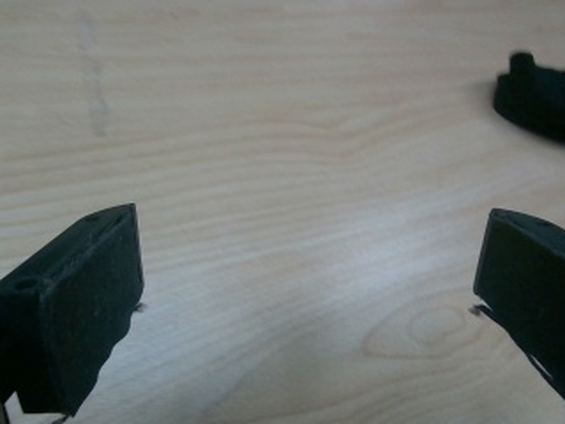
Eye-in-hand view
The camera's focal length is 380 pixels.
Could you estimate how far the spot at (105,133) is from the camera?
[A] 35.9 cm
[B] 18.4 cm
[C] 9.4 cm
[B] 18.4 cm
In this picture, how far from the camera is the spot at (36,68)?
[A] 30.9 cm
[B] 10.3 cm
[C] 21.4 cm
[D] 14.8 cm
[C] 21.4 cm
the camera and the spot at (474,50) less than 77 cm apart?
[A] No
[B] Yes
[B] Yes
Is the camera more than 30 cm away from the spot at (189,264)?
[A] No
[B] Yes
[A] No
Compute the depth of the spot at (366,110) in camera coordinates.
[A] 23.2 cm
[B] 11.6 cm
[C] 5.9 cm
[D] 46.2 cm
[A] 23.2 cm
